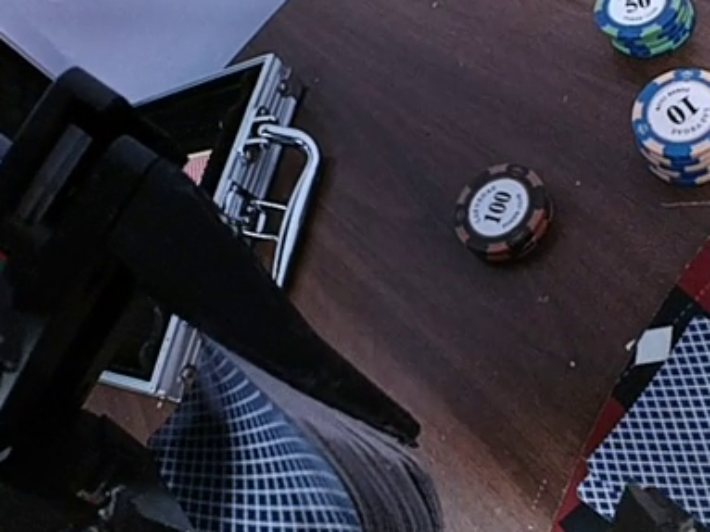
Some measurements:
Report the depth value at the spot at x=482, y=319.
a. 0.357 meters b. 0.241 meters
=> b. 0.241 meters
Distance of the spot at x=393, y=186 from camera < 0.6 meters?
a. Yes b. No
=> a. Yes
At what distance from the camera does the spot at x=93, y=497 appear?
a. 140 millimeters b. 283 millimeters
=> a. 140 millimeters
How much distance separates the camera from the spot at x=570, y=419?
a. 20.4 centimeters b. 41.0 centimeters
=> a. 20.4 centimeters
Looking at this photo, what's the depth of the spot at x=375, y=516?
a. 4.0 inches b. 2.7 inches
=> a. 4.0 inches
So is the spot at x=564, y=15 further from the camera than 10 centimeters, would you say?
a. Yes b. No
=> a. Yes
